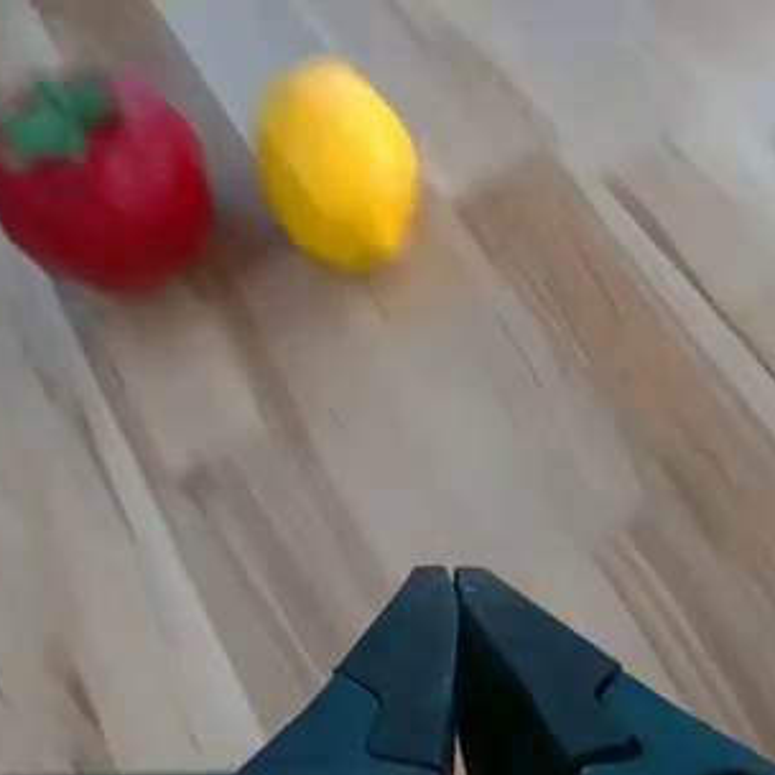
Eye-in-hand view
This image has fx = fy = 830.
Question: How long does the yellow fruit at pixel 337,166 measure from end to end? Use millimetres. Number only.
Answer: 64

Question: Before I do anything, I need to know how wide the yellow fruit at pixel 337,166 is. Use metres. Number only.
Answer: 0.045

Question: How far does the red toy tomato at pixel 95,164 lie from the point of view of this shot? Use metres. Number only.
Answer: 0.233

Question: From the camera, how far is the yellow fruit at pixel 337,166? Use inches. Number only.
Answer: 9.3

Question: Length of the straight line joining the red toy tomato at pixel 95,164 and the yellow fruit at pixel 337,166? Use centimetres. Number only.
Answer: 6.8

